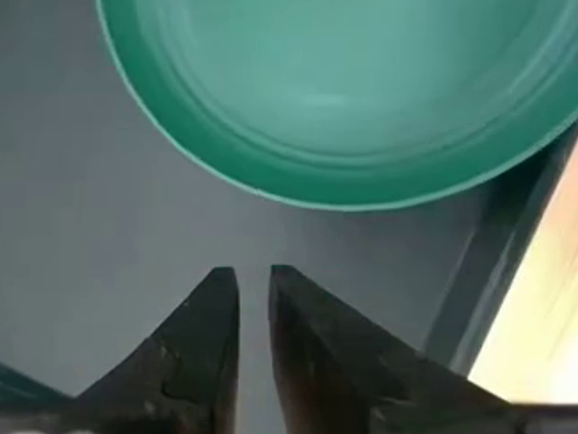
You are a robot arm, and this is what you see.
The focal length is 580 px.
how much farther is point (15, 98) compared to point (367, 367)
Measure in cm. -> 26.0 cm
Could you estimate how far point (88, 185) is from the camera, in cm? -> 33.5 cm
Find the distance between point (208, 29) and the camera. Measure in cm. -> 31.0 cm
